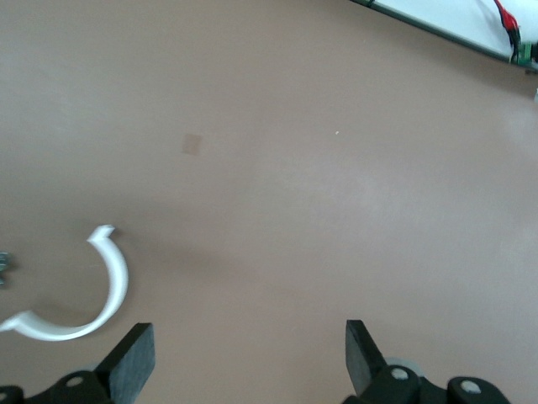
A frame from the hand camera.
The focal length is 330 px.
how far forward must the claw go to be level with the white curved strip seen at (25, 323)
approximately 27.5 centimeters

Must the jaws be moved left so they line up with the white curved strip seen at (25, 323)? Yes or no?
yes

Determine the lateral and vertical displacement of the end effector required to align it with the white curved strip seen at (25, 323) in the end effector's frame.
left by 33.3 centimeters; down by 12.6 centimeters

